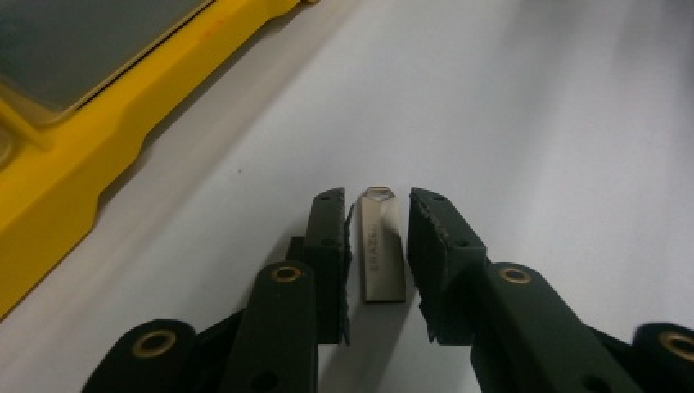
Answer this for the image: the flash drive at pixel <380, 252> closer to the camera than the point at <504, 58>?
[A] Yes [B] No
A
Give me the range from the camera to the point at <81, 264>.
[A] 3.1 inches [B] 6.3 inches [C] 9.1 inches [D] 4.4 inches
D
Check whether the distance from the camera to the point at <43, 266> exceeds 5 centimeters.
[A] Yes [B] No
A
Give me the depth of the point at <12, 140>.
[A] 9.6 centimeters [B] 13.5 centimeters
A
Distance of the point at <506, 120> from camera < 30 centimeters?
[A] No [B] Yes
B
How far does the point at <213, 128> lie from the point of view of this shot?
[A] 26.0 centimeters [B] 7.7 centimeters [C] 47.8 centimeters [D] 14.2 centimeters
D
